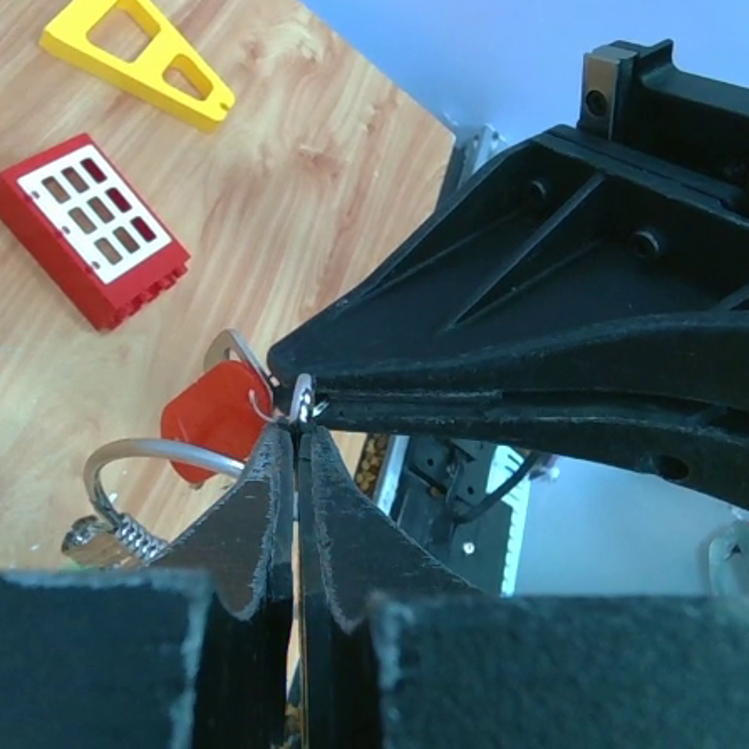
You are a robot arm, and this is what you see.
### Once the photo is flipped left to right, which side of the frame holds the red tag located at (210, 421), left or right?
right

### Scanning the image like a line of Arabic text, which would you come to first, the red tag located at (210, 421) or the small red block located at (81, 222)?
the red tag

